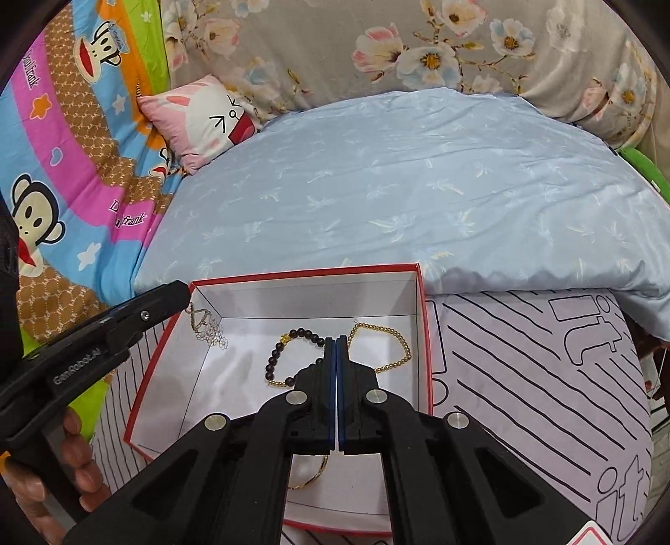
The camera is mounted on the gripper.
Q: Of the point at (x=113, y=300) and the point at (x=405, y=238), which has the smaller depth?
A: point at (x=405, y=238)
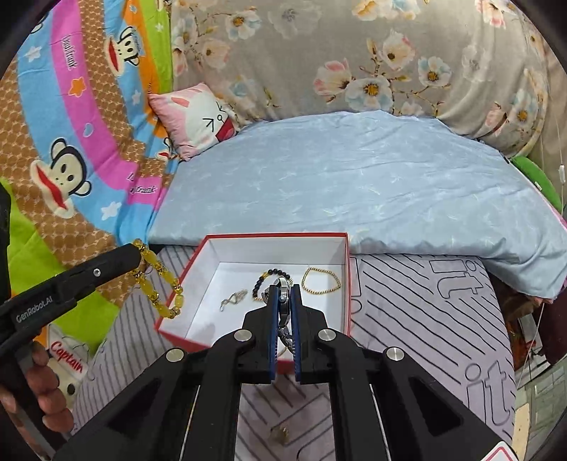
Q: Of the point at (x=398, y=243) and the point at (x=192, y=125), which has the smaller depth?
A: point at (x=398, y=243)
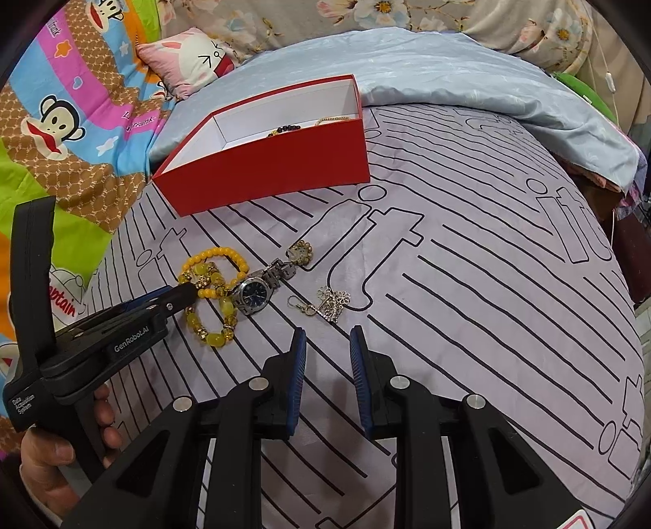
Q: Of the point at (x=375, y=253) and the point at (x=261, y=184), which has the smaller depth?
A: point at (x=375, y=253)
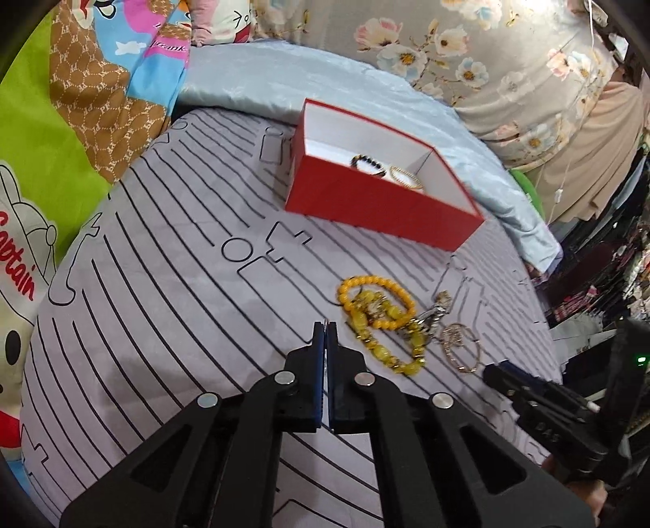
Q: Of the point at (x=329, y=250) and the point at (x=484, y=196), which has the smaller depth?
A: point at (x=329, y=250)
